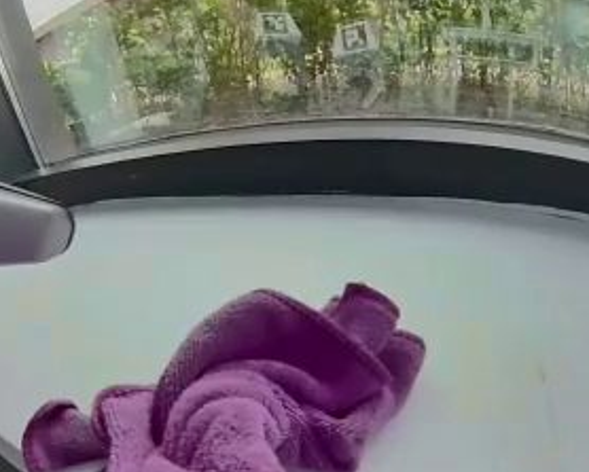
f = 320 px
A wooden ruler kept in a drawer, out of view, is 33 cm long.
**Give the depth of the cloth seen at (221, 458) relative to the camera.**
2.7 inches

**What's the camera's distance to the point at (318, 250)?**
9.2 inches

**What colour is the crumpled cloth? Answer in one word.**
Purple

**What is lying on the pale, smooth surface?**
A crumpled cloth is lying on the pale surface.

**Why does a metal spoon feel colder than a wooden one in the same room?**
Metal conducts heat away from your hand faster than wood does.

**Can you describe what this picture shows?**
A crumpled purple cloth sits on a pale surface in front of a window, with green plants outside and part of a grey object at the left edge.

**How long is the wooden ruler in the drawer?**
33 cm

